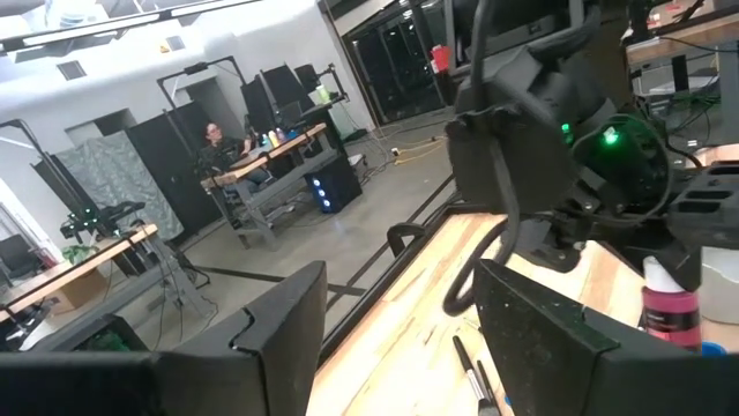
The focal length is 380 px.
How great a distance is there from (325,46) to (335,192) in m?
2.841

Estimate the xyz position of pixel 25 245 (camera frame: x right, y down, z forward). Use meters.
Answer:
(-3.573, 0.351, 3.821)

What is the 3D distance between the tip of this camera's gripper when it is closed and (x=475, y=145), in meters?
0.107

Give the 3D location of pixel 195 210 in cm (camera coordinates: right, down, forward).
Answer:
(-224.6, -0.8, 475.4)

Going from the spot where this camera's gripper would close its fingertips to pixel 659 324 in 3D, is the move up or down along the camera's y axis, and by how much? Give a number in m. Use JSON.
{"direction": "down", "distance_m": 0.065}

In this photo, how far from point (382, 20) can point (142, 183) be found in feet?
12.424

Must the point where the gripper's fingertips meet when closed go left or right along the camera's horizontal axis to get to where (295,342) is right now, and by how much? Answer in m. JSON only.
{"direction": "left", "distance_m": 0.025}

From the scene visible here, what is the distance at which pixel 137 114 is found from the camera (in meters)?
4.702

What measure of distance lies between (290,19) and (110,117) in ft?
9.023

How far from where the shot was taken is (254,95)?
13.583ft

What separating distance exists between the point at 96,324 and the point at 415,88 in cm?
466.3

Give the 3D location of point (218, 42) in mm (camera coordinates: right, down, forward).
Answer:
(-2092, -2316, 5078)

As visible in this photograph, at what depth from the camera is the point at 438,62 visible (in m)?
4.537

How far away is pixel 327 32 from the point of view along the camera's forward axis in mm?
5679

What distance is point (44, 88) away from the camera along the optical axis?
420.3cm

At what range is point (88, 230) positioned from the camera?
270.2cm

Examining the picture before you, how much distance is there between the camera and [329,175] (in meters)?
4.006

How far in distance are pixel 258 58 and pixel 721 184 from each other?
570.5 centimetres

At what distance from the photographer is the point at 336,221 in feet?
12.439

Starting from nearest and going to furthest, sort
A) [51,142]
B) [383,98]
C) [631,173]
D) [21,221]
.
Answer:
1. [631,173]
2. [21,221]
3. [51,142]
4. [383,98]

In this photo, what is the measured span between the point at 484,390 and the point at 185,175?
498.4 centimetres

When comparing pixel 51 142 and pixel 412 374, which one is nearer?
pixel 412 374

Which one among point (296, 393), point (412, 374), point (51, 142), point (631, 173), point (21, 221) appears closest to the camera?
point (296, 393)

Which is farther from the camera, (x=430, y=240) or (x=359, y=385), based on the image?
(x=430, y=240)

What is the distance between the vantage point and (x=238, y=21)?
507.7 cm

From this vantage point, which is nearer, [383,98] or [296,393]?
[296,393]

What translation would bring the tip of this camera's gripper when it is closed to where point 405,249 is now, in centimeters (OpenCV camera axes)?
(6.2, 6.0, 68.0)
